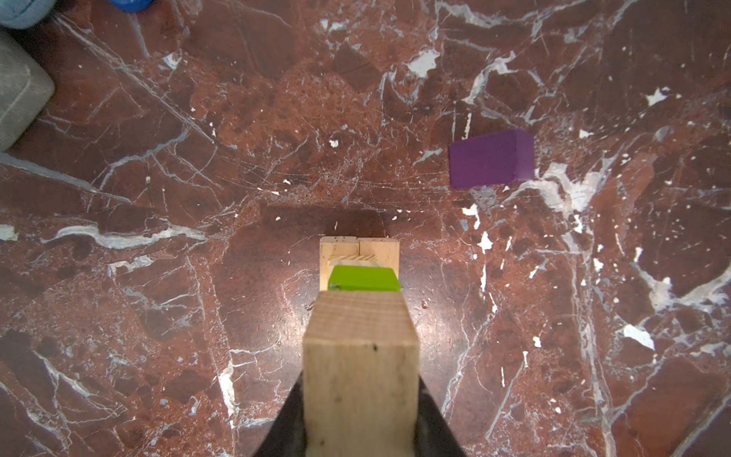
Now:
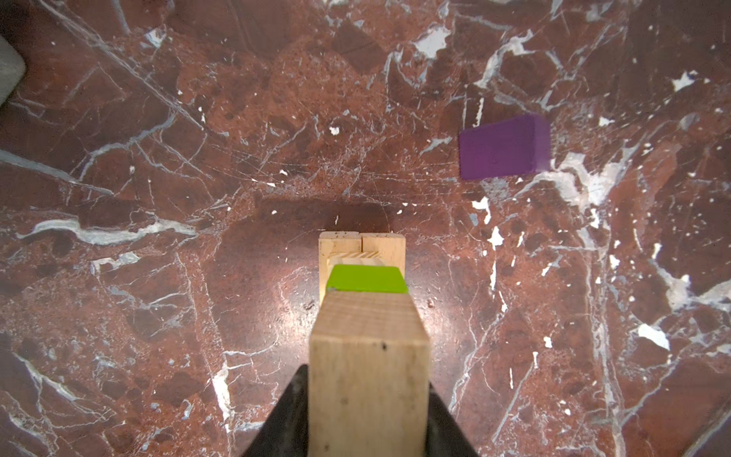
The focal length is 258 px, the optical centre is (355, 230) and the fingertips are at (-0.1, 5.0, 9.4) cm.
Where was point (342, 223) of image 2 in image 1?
[341, 229]
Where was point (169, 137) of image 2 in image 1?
[183, 149]
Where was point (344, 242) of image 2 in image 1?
[343, 246]
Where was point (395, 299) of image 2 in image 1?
[386, 299]
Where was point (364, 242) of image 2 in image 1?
[362, 246]
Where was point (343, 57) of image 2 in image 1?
[342, 77]
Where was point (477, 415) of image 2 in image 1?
[470, 413]
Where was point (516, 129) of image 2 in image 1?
[499, 141]
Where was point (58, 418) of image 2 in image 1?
[72, 414]
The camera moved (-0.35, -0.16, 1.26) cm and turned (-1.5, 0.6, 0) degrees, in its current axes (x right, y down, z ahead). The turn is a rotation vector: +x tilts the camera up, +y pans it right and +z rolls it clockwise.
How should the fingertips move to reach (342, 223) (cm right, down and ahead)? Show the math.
Match in image 1: (341, 229)
Lens distortion: small
With the camera's turn undone = (341, 229) rotated by (1.5, -0.6, 0) degrees = (338, 222)
Disparity in x = 338 − 342 = -4 px, too small to triangulate
Estimated depth ≈ 17.6 cm
Right of the camera = (x − centre x) × depth ÷ focal length = (342 − 355) × 17.6 ÷ 258 = -0.9 cm
Down from the camera = (y − centre y) × depth ÷ focal length = (223 − 230) × 17.6 ÷ 258 = -0.5 cm
From the fingertips = (right, down, depth) − fingertips = (-0.9, -0.5, 17.6) − (-0.1, 5.0, 9.4) = (-0.8, -5.5, 8.2) cm
Between the fingers? no
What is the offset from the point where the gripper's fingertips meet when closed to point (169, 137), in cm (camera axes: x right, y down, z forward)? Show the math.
Match in image 1: (183, 149)
Lens distortion: small
With the camera's turn undone = (183, 149) rotated by (1.5, -0.6, 0) degrees = (178, 141)
Disparity in x = 178 − 169 = 9 px, too small to triangulate
Estimated depth ≈ 17.0 cm
Right of the camera ≈ -12.3 cm
Down from the camera ≈ -5.8 cm
From the fingertips = (right, down, depth) − fingertips = (-12.3, -5.8, 17.0) − (-0.1, 5.0, 9.4) = (-12.2, -10.8, 7.6) cm
Between the fingers? no
